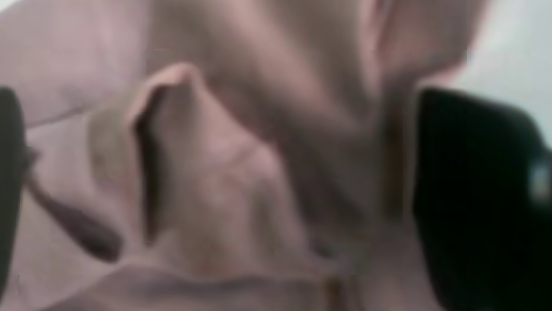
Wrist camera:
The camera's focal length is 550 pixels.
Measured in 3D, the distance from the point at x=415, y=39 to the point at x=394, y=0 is 1 cm.
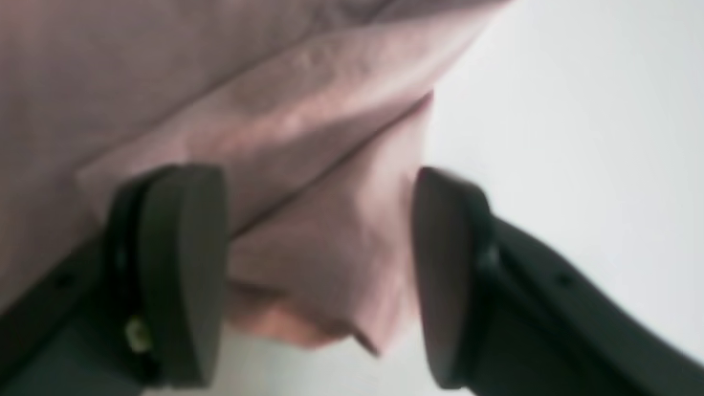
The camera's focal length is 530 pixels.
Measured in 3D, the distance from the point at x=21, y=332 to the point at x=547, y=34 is 21 cm.
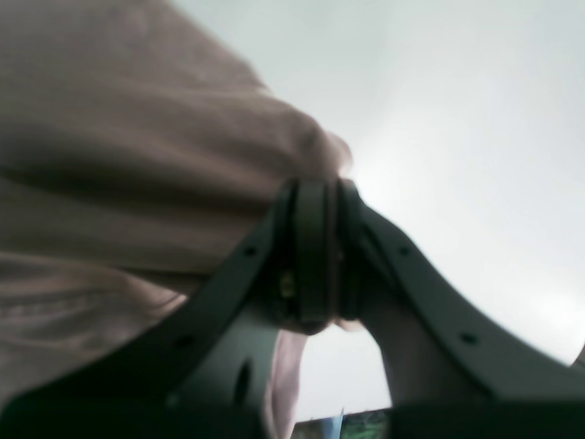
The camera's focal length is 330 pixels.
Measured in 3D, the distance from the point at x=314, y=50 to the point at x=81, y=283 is 16 cm.
